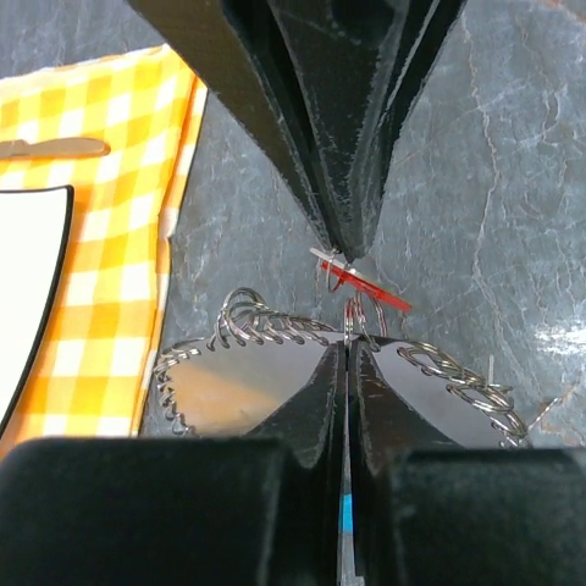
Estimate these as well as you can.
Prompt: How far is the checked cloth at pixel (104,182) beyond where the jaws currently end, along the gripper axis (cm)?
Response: about 21.8 cm

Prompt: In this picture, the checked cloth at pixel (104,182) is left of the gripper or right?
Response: left

